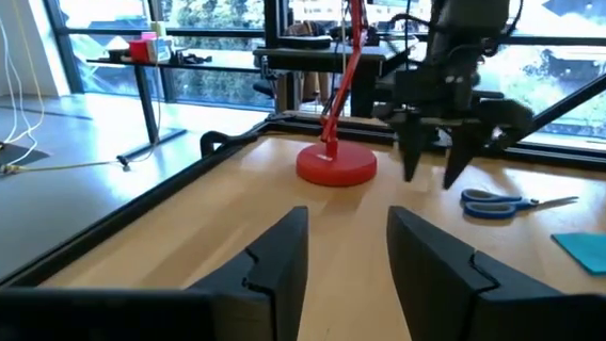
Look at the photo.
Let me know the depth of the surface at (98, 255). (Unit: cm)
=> Approximately 44.1 centimetres.
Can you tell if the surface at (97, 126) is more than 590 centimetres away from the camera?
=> Nope.
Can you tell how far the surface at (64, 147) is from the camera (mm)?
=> Approximately 3288 millimetres.
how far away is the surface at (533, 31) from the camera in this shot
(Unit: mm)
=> Approximately 2760 millimetres.
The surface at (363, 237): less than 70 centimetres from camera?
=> Yep.
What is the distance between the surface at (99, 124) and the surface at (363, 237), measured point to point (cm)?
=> Approximately 420.9 centimetres.
